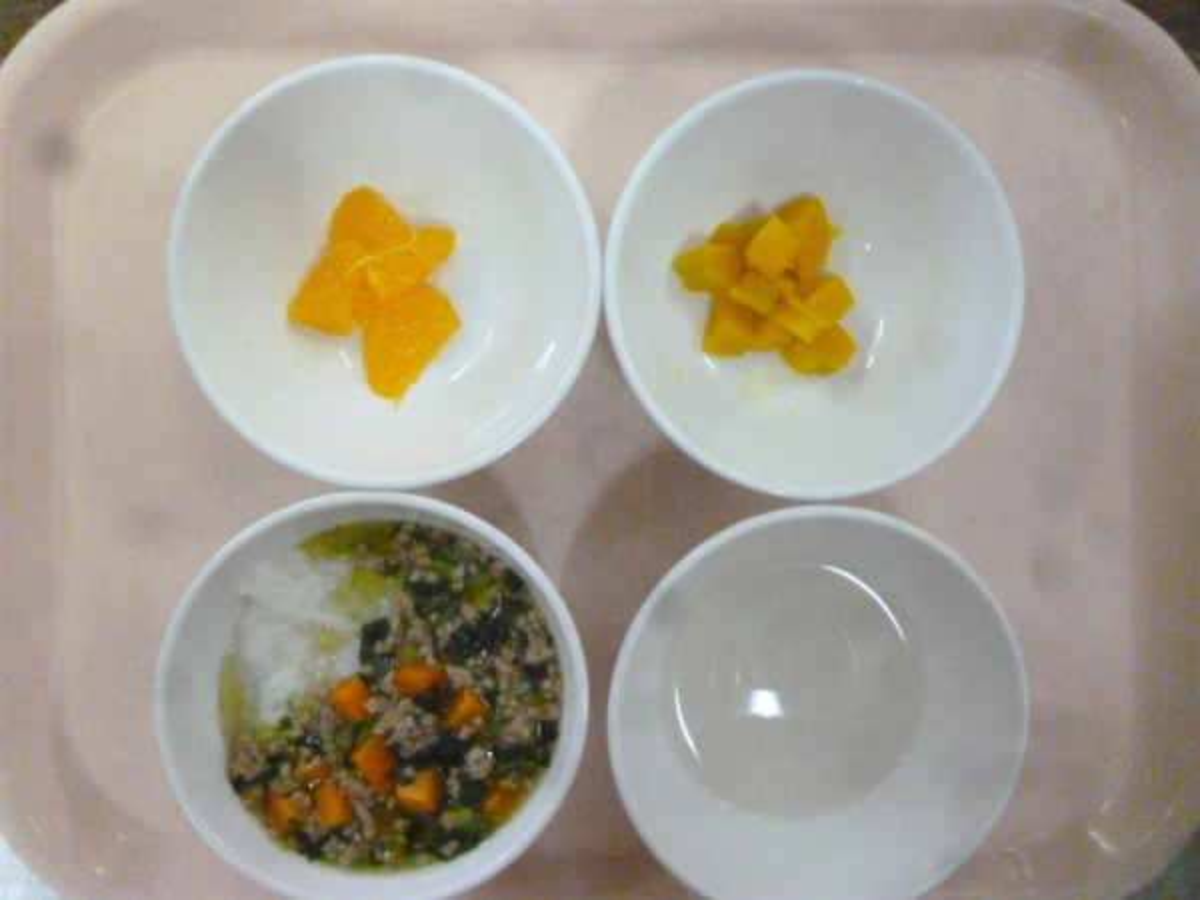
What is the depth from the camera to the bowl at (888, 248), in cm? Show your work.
Opposite edges: (818, 68), (818, 502)
Actual span across the line of sight ≈ 13.5 cm
Span in pixels = 502 - 68 = 434 px
Focal length ≈ 970 px
Distance = focal length × actual span / span in pixels = 970 × 13.5 / 434 = 30.2 cm
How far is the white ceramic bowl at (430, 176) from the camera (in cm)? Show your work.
Opposite edges: (165, 273), (600, 273)
Actual span across the line of sight ≈ 13.4 cm
Span in pixels = 600 - 165 = 435 px
Distance = focal length × actual span / span in pixels = 970 × 13.4 / 435 = 29.9 cm
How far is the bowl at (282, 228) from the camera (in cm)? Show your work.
Opposite edges: (166, 271), (603, 271)
Actual span across the line of sight ≈ 13.4 cm
Span in pixels = 603 - 166 = 437 px
Distance = focal length × actual span / span in pixels = 970 × 13.4 / 437 = 29.7 cm
